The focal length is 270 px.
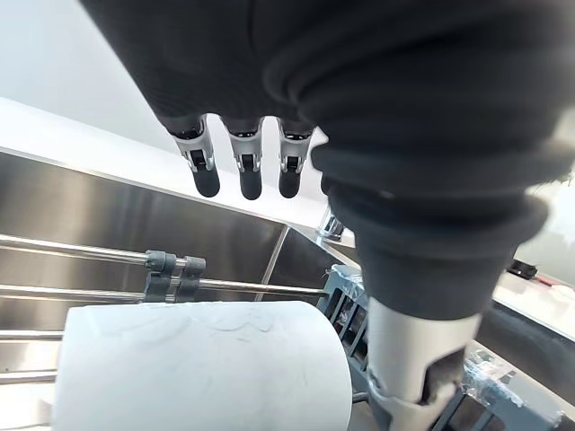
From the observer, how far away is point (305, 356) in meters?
0.112

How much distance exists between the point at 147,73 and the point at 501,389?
0.226 meters

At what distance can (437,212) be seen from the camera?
2.43 inches

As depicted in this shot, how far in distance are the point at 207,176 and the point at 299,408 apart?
0.142m

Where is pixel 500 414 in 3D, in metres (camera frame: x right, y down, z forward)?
(0.115, 0.109, 0.150)

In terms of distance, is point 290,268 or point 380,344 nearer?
point 380,344

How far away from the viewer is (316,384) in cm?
11.0

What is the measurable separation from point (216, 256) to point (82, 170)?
18.4cm

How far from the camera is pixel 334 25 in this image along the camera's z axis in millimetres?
44

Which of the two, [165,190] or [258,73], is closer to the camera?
[258,73]

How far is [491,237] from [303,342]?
8.6 cm

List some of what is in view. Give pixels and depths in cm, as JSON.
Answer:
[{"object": "cup", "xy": [202, 364], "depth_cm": 9.6}]

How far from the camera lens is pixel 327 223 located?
0.482 meters

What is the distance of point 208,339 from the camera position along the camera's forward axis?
0.102 metres

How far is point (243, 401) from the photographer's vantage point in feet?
0.317

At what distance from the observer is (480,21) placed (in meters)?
0.039

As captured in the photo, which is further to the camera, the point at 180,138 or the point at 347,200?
the point at 180,138

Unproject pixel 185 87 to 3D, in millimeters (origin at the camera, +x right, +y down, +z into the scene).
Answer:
(-33, -40, 83)
